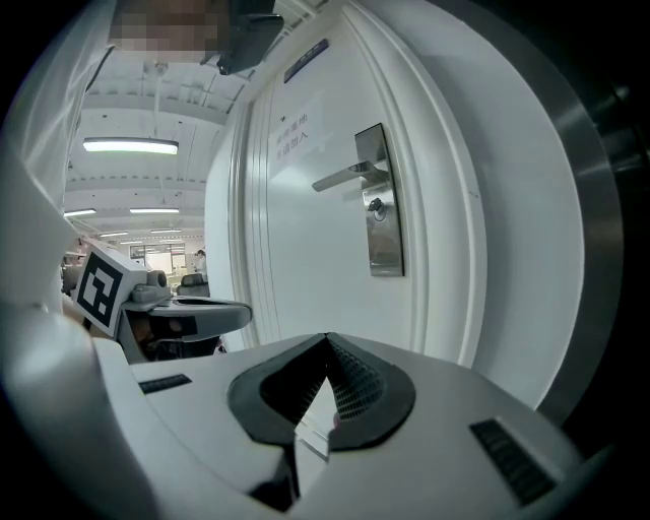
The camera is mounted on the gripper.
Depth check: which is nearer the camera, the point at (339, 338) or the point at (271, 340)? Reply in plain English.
Between the point at (339, 338) and the point at (271, 340), the one closer to the camera is the point at (339, 338).
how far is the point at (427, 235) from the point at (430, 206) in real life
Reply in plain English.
Straight-line distance, the point at (430, 206) to the point at (427, 235): 42 mm.
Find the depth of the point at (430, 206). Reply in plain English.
Measured from the camera, the point at (430, 206) is 192 mm away.
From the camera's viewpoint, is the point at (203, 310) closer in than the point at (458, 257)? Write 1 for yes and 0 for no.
1
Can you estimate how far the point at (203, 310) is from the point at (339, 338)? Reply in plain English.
In the real scene, the point at (339, 338) and the point at (203, 310) are separated by 127 mm, point to point.
